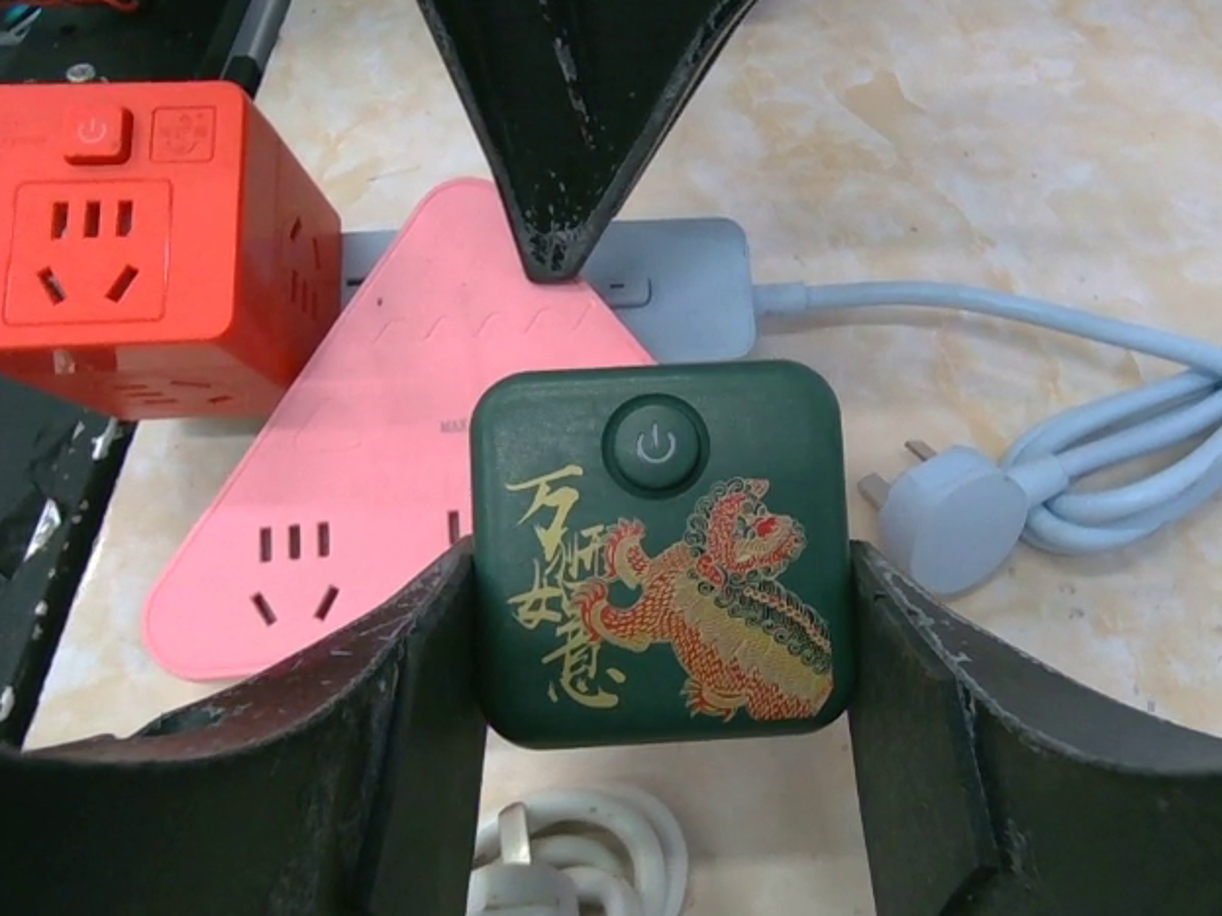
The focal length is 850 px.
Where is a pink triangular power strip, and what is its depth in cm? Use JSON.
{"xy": [338, 508], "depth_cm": 18.9}
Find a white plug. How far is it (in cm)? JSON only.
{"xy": [958, 505], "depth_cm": 20.9}
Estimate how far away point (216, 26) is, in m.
0.33
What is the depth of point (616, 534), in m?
0.12
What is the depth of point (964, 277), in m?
0.29
